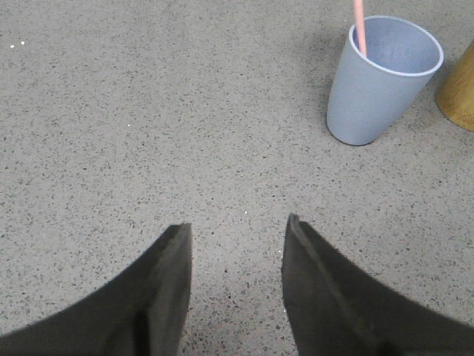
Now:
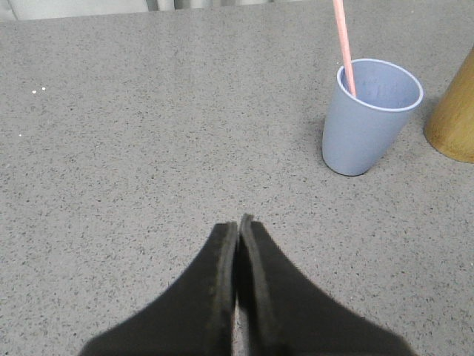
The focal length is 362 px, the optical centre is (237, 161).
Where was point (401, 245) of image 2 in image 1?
[407, 221]
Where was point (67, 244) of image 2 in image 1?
[50, 216]
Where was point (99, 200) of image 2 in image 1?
[85, 168]
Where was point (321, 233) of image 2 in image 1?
[323, 207]
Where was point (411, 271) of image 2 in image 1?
[416, 248]
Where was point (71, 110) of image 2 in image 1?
[53, 67]
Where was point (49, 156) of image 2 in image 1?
[30, 119]
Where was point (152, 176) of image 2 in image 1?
[143, 143]
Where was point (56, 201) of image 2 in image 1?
[38, 168]
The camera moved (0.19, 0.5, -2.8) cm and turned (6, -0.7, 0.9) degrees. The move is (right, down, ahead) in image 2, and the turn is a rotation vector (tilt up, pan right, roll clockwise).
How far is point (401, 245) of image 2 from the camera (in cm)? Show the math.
Match in image 1: (407, 221)
Lens distortion: small
Corrected for the turn = (407, 221) rotated by (-6, 0.7, -0.9) degrees = (418, 258)
Shift in x = 418 - 401 = 17 px
Pixels from centre = 418 - 237 = 181 px
Depth = (focal length * move right - pixels from centre * move ahead) / shift = (362 * 0.19 - 181 * (-2.8)) / 17 = (68.78 - (-506.8)) / 17 = 575.58 / 17 = 33.9 cm
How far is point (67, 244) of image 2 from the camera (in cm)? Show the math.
Match in image 1: (50, 216)
Lens distortion: small
Corrected for the turn = (50, 216) rotated by (-6, 0.7, -0.9) degrees = (53, 258)
Shift in x = 53 - 67 = -14 px
Pixels from centre = 53 - 237 = -184 px
Depth = (focal length * move right - pixels from centre * move ahead) / shift = (362 * 0.19 - (-184) * (-2.8)) / (-14) = (68.78 - 515.2) / (-14) = -446.42 / (-14) = 31.9 cm
